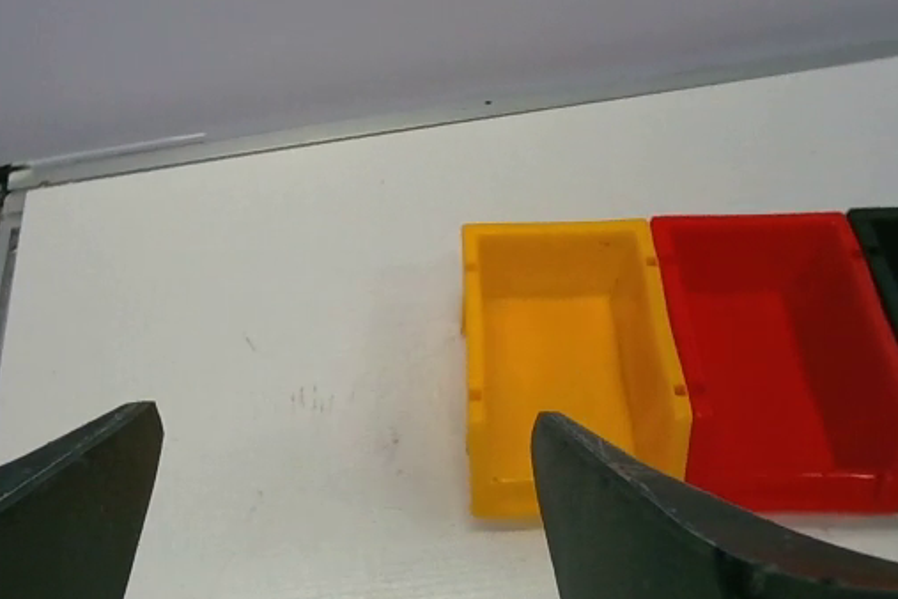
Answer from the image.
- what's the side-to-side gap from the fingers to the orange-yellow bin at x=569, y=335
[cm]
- 14.4 centimetres right
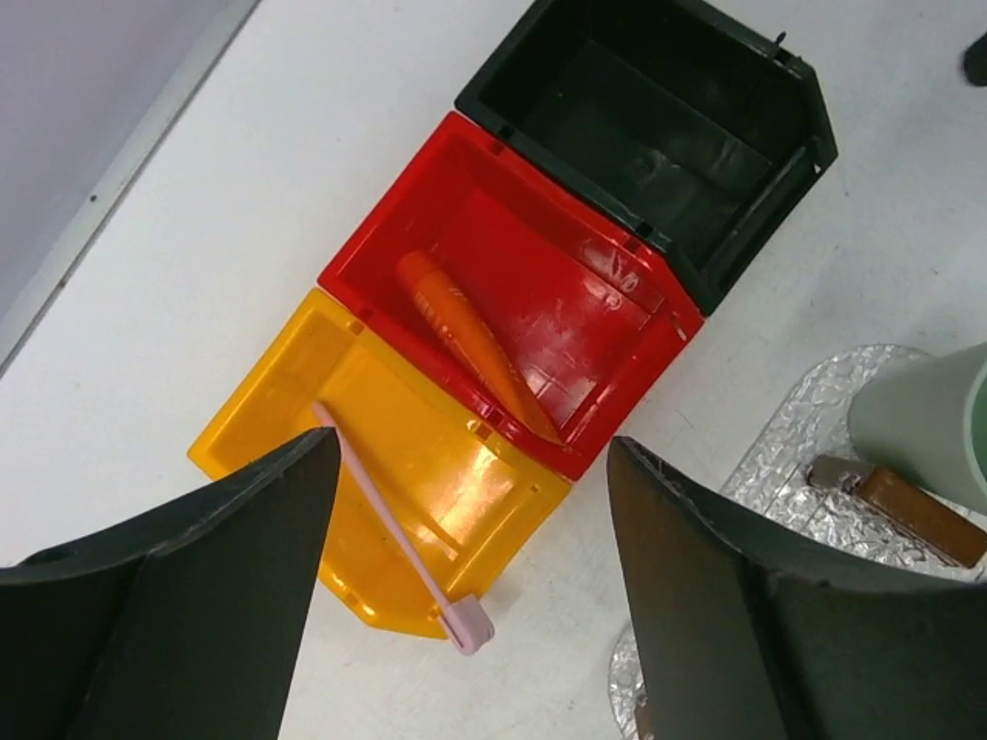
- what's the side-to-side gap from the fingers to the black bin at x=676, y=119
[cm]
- 11.9 centimetres right
